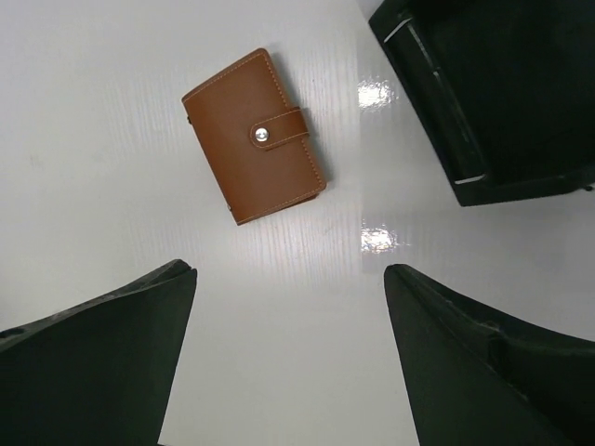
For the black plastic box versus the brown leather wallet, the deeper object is the brown leather wallet.
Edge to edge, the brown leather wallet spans 8.1 cm.
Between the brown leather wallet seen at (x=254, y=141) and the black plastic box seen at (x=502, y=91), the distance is 16.3 cm.
